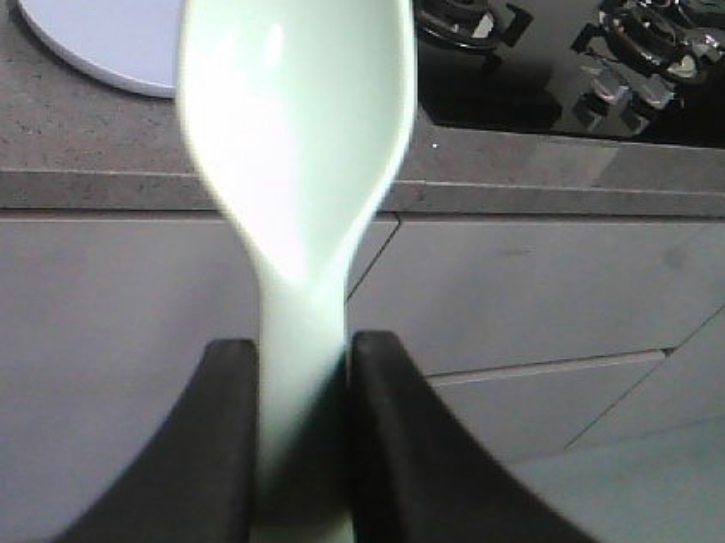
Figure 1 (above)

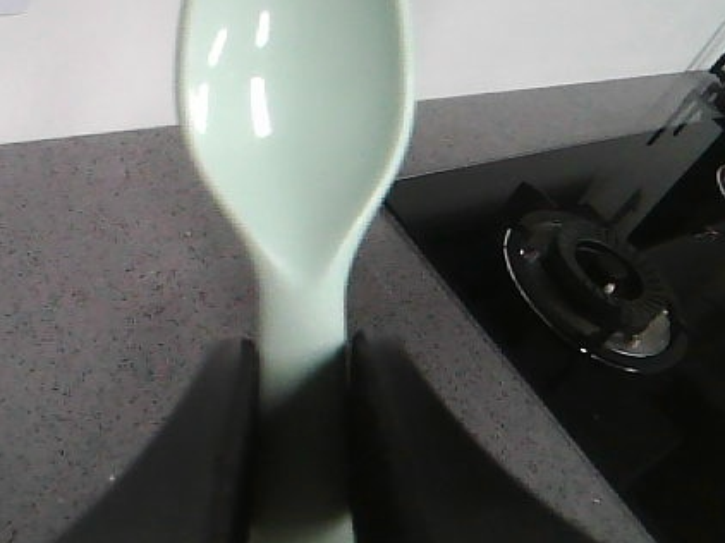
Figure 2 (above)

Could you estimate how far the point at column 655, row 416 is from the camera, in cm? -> 70.8
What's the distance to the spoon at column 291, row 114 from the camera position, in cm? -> 13.7
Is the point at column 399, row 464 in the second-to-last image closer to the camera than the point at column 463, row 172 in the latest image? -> Yes.
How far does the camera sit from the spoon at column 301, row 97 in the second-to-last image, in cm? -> 14.0
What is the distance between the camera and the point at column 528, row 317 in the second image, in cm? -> 71.4
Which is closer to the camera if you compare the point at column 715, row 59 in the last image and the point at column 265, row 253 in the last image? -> point at column 265, row 253 in the last image
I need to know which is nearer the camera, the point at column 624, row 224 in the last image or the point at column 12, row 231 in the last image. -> point at column 12, row 231 in the last image
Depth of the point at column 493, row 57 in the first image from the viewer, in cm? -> 105.7
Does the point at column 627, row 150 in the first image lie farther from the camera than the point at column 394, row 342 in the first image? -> Yes.
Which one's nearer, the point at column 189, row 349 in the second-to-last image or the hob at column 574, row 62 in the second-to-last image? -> point at column 189, row 349 in the second-to-last image
